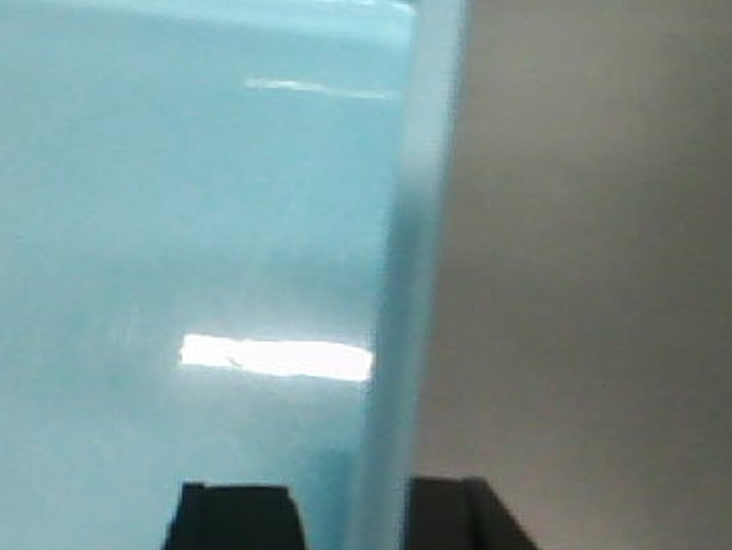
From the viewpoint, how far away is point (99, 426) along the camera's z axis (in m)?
0.18

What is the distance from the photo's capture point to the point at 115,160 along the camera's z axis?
193 millimetres

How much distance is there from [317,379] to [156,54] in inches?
2.80

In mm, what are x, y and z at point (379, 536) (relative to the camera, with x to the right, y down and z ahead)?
(1, 24, 91)

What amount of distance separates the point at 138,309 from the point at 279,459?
38mm

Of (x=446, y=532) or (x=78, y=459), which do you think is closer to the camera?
(x=446, y=532)

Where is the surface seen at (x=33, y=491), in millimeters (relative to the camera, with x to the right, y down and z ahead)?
(-58, 38, 175)

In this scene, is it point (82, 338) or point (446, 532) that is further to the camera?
point (82, 338)

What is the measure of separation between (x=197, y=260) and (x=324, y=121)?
0.120ft

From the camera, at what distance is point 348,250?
0.19 metres

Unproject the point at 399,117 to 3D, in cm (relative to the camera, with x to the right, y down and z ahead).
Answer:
(0.6, -2.9, 18.9)

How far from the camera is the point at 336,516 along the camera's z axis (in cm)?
17.6

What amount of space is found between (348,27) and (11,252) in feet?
0.25

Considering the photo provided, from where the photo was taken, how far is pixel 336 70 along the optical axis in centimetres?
19.9

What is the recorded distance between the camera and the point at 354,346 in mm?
190

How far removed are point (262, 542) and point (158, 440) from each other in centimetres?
8.4

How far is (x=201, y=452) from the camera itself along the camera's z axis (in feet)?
0.58

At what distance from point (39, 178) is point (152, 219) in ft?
0.08

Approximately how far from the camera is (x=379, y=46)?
7.83 inches

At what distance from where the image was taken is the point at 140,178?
0.19 metres
